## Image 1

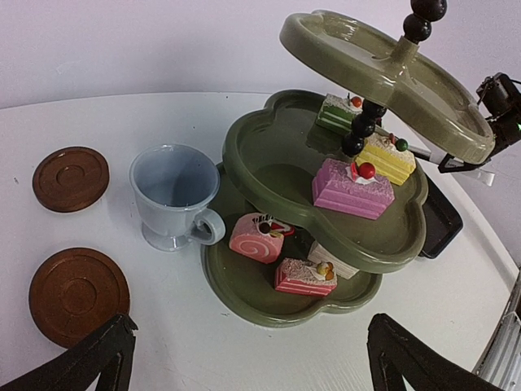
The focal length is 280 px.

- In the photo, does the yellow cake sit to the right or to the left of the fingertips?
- right
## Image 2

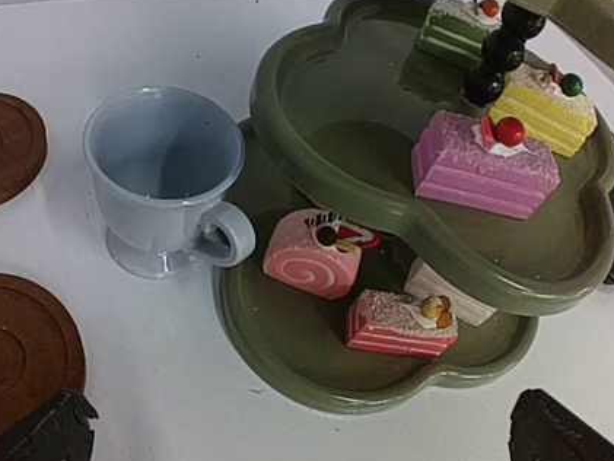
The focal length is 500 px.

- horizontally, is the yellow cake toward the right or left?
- right
